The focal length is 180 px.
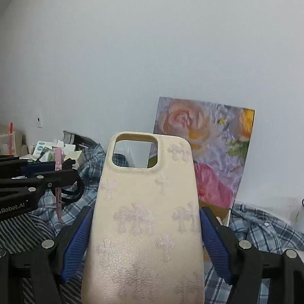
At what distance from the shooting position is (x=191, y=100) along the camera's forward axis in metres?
0.506

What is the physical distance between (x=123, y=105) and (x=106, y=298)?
638 millimetres

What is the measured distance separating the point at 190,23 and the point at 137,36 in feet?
0.660

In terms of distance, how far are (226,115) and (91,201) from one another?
17.43 inches

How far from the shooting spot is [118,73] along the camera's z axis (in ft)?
2.039

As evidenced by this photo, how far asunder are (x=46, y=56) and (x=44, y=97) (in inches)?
10.68

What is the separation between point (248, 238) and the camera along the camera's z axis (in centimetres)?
33.1

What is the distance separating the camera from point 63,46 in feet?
2.397

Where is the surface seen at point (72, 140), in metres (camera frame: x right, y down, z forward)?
(-0.348, -0.055, 0.724)

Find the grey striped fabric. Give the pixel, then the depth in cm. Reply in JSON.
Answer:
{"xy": [30, 235], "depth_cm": 28.8}

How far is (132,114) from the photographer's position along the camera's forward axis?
636mm

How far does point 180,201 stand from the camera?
11.4 centimetres

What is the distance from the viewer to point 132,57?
57.7 centimetres

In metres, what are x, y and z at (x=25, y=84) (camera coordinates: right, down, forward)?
(-0.934, -0.527, 1.009)

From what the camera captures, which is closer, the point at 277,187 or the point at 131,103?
the point at 277,187

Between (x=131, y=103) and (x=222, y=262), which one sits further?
(x=131, y=103)

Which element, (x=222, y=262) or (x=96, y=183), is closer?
(x=222, y=262)

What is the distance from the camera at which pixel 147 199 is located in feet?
0.372
